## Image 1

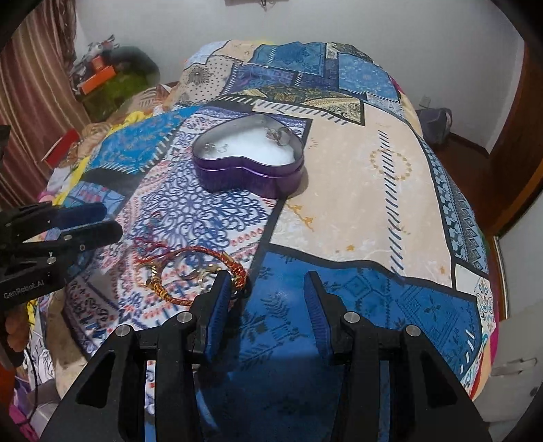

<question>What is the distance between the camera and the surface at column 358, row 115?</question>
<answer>27.4cm</answer>
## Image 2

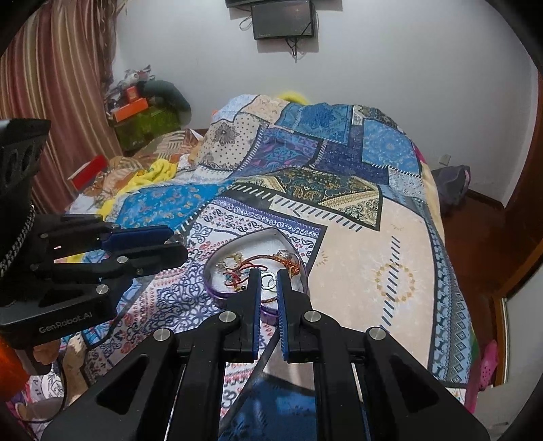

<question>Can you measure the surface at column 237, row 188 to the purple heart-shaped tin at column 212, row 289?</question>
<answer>17.7cm</answer>
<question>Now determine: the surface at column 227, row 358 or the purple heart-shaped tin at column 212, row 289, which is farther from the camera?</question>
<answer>the purple heart-shaped tin at column 212, row 289</answer>
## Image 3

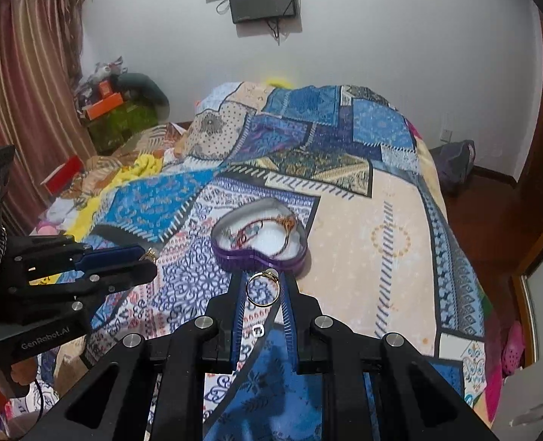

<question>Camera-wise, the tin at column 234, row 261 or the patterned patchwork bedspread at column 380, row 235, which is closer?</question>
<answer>the tin</answer>
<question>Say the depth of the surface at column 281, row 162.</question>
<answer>37.3cm</answer>
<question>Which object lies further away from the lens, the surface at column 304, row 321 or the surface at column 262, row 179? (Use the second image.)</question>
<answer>the surface at column 262, row 179</answer>
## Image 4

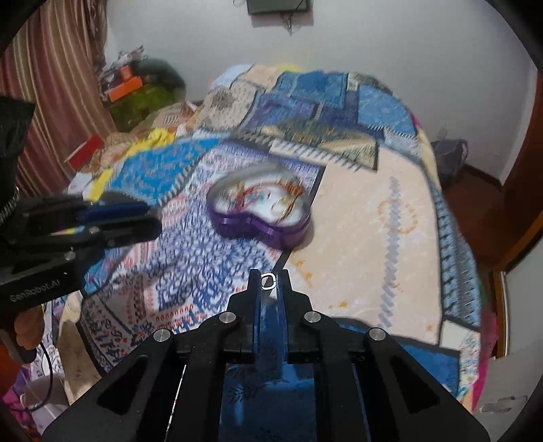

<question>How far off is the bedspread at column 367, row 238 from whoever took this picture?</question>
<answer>19.8cm</answer>
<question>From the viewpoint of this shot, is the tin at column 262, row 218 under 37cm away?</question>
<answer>yep</answer>
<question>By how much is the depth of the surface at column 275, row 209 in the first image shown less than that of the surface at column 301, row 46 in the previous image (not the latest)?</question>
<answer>96.2cm</answer>
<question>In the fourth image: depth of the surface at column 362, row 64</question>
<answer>95.4cm</answer>
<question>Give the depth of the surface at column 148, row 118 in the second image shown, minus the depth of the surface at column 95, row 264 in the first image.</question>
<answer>116.3cm</answer>
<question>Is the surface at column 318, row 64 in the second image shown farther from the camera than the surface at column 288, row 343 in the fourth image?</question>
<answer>yep</answer>
